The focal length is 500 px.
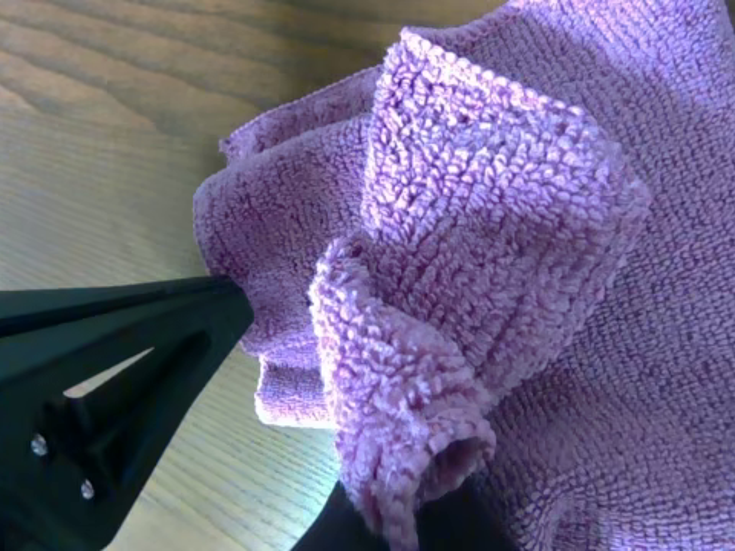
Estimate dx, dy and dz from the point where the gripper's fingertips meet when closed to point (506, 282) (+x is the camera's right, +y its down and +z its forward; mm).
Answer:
(23, -33, 7)

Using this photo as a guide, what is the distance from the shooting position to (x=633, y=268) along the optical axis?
0.379 feet

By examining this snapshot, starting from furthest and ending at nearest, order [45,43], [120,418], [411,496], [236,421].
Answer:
[45,43]
[236,421]
[120,418]
[411,496]

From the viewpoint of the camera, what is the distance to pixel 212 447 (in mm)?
227

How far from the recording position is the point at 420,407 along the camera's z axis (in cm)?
7.8

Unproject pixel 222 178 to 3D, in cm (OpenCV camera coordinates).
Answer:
(-4.6, -3.1, 16.3)

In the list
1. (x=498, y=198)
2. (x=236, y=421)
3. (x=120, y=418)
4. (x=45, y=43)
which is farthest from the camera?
(x=45, y=43)

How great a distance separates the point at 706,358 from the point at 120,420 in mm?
159

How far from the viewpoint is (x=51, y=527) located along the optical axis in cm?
12.1

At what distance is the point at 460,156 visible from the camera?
104mm

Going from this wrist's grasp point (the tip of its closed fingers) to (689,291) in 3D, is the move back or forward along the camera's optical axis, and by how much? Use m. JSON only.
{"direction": "forward", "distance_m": 0.018}

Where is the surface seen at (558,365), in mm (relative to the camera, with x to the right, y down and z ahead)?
(47, 22, 121)

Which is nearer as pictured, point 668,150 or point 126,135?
point 668,150

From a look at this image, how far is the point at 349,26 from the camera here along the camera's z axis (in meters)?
0.16

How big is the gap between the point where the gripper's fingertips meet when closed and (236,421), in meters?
0.14

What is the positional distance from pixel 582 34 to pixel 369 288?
0.09 metres

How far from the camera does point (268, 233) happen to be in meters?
0.16

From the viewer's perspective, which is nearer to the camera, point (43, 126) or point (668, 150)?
point (668, 150)

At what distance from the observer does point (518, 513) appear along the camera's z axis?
10.5 centimetres

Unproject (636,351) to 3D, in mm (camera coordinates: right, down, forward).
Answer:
(66, 18, 117)

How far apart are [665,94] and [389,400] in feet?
0.33

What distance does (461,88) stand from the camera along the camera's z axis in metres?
0.10

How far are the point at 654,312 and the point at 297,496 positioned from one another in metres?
0.16

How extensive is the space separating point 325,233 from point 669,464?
109 millimetres

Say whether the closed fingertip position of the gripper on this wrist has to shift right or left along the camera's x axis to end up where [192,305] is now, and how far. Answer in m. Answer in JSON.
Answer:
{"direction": "left", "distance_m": 0.055}

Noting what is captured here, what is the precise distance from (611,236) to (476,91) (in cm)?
4.2

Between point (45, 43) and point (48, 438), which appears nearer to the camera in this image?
point (48, 438)
